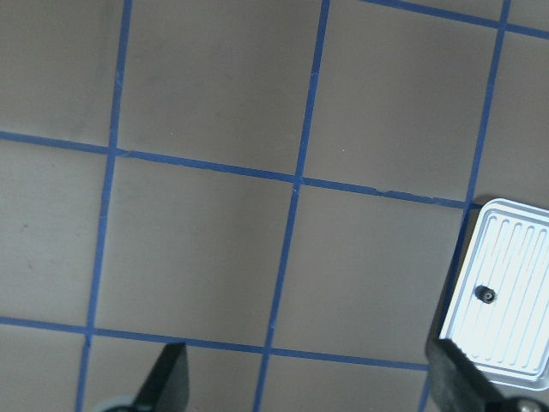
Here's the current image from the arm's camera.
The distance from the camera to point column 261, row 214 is 52.6 centimetres.
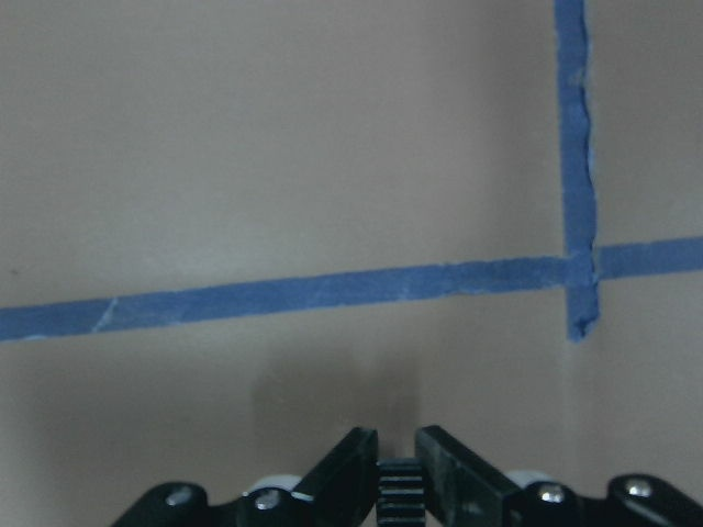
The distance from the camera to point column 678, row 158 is 14.5 centimetres.
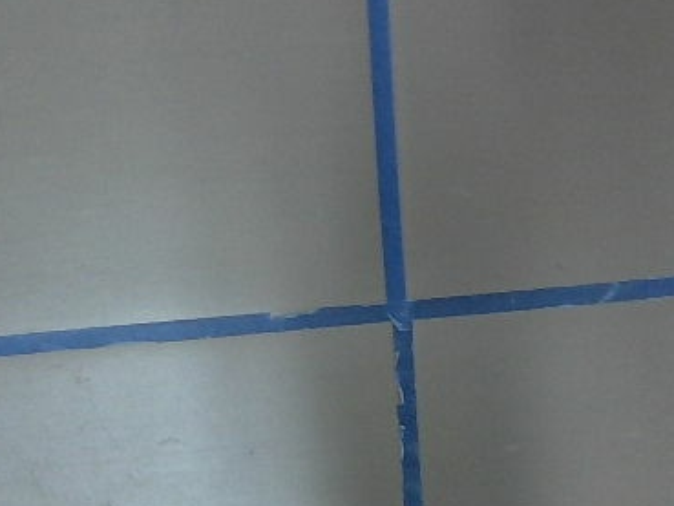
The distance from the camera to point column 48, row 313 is 41.4 centimetres.
